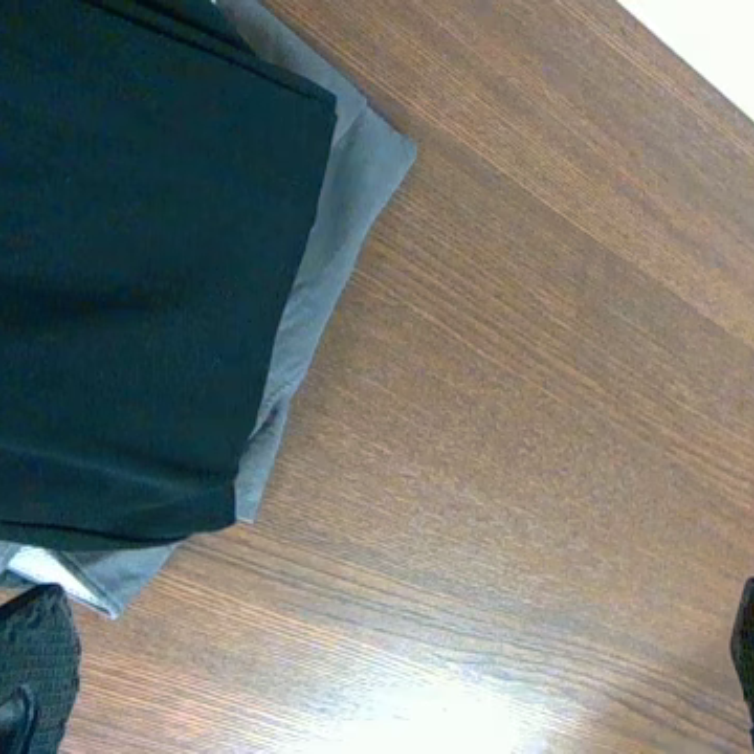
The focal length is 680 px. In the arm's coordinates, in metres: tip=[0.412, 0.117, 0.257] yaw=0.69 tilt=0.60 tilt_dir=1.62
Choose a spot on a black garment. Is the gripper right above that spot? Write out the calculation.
Black garment: at (13, 273)
Spot straight below the gripper: (227, 467)
Gap right in the image ≈ -0.073 m
Gap up in the image ≈ 0.068 m
Image right, in the arm's axes = (cos(yaw), sin(yaw)) = (cos(0.69), sin(0.69)) = (0.771, 0.637)
Image up, in the arm's axes = (-sin(yaw), cos(yaw)) = (-0.637, 0.771)
Move = gap right * image right + gap up * image up = -0.073 * (0.771, 0.637) + 0.068 * (-0.637, 0.771) = (-0.100, 0.006) m
New position = tip + move = (0.412, 0.117) + (-0.100, 0.006) = (0.312, 0.123) m
Length of the move = sqrt((-0.100)^2 + 0.006^2) = 0.100 m
Lined up (within 0.02 m)? 0.100 >= 0.02, so no
